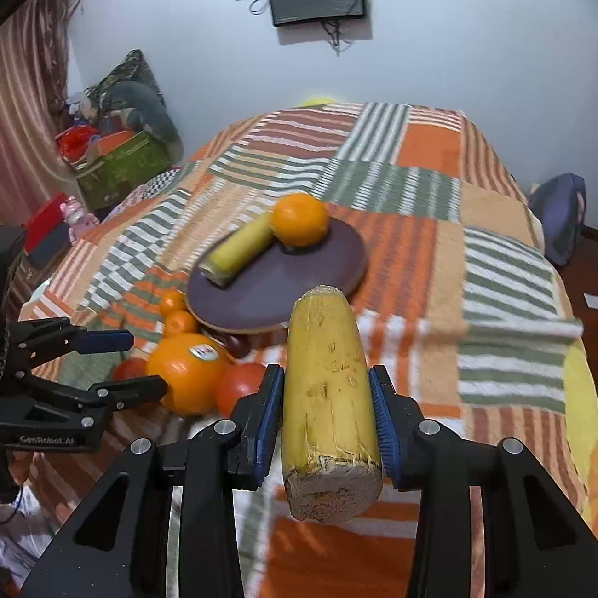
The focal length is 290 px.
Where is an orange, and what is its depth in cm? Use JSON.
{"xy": [299, 219], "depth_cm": 28.8}
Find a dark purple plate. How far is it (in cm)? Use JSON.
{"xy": [258, 301], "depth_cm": 27.0}
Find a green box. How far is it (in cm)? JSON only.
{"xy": [133, 163], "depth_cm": 114.0}
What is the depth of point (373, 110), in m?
0.523
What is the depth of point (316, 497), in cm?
7.6
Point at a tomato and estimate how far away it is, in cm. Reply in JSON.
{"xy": [240, 381], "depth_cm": 17.2}
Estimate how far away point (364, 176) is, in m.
0.412
